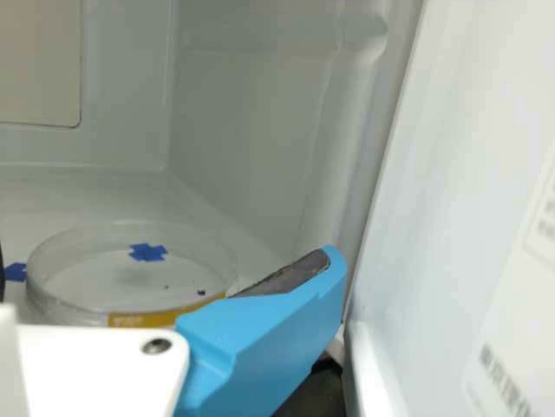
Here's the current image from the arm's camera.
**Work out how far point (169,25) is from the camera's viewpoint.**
Around 37.8 cm

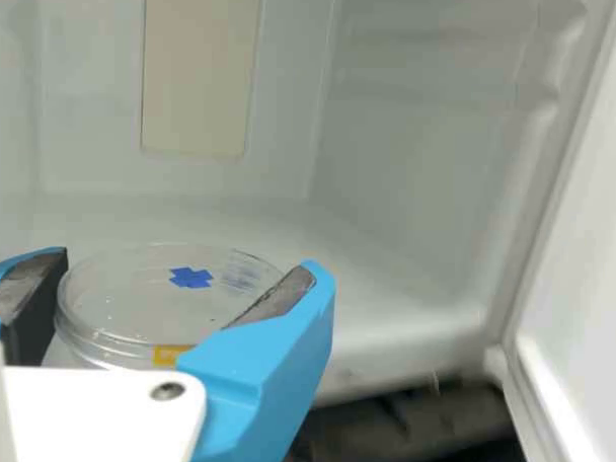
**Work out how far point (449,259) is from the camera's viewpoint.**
Around 31.8 cm

